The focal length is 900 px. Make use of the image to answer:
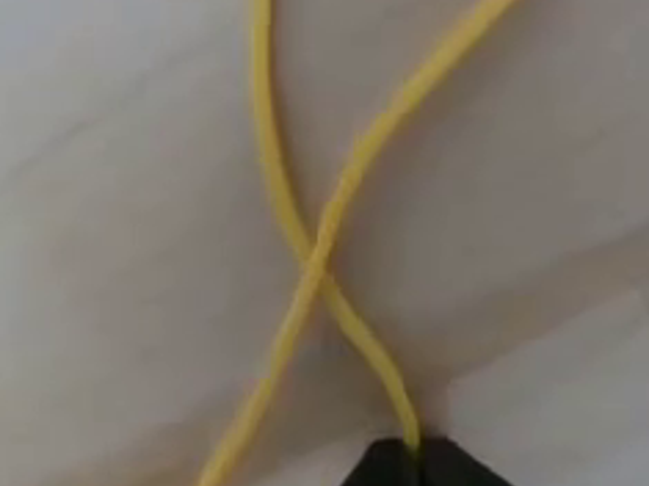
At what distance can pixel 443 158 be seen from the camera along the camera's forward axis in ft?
0.29

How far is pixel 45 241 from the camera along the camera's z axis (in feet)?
0.32

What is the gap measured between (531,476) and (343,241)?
0.04 meters

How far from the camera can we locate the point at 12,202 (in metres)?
0.10

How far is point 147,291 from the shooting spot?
0.319ft

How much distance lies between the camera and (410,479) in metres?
0.09

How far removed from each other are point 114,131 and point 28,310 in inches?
0.93

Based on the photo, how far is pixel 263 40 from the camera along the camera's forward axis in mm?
87

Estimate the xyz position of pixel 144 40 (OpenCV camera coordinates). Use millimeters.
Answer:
(-17, -19, 87)

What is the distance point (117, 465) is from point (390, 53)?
5.8cm

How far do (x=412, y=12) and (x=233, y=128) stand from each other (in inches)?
0.81

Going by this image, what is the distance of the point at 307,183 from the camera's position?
9.2 cm

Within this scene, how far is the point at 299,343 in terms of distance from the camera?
0.323 ft

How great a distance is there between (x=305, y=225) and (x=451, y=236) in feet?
0.05

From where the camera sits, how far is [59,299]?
9.8 centimetres

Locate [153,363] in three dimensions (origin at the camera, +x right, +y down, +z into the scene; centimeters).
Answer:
(-1.9, 1.4, 10.1)

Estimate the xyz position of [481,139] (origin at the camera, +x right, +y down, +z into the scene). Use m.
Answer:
(0.015, -0.010, 0.089)
